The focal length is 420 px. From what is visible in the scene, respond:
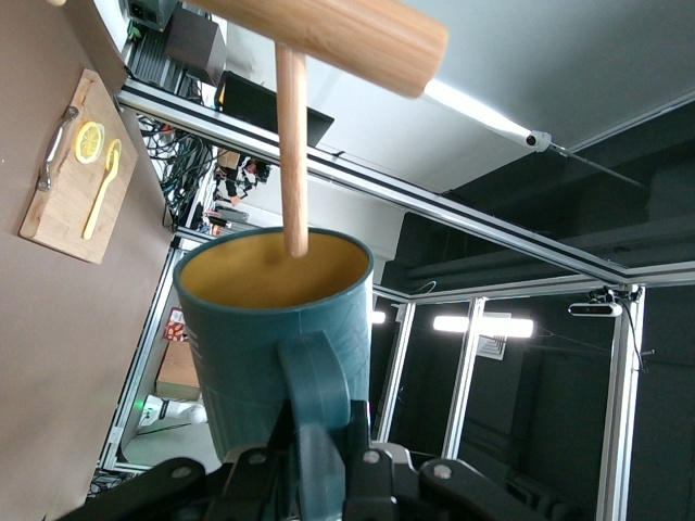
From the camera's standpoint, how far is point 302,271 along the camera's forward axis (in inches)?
8.11

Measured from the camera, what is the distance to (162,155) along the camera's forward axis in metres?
1.196

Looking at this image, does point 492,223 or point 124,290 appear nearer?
point 492,223

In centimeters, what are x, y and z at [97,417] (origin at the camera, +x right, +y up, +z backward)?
(-83.6, -50.3, -137.5)

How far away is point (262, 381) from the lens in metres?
0.147

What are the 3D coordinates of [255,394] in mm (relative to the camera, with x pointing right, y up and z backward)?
(-34, -46, -150)

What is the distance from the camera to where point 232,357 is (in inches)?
5.71

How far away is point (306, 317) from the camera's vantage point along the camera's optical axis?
5.53 inches

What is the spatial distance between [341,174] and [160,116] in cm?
32.3

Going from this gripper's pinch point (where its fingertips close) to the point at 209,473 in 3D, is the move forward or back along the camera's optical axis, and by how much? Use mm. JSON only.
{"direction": "back", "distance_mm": 47}

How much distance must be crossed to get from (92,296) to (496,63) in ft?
9.953

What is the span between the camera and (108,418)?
61.63 inches

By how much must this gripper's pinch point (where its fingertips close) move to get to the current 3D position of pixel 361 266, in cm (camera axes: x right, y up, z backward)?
(1.5, 6.2, -2.5)

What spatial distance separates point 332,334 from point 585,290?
45.06 inches

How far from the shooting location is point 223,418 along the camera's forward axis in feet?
0.534

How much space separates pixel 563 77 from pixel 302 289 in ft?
11.420

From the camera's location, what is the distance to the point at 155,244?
1.473 metres

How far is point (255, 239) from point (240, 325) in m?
0.067

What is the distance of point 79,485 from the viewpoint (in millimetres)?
1443

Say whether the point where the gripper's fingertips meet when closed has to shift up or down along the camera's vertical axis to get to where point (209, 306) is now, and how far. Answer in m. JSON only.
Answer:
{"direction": "up", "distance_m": 0.048}

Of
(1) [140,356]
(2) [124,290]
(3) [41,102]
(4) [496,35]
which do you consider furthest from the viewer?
(4) [496,35]

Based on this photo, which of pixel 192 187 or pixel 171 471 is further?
pixel 192 187

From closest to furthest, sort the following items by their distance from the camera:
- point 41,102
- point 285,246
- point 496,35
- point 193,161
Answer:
point 285,246
point 41,102
point 193,161
point 496,35

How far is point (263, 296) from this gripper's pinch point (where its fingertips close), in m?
0.069

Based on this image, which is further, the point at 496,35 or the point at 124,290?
the point at 496,35

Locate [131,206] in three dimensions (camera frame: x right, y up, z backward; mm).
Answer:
(-527, 140, -1008)

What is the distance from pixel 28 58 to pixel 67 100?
0.110 m
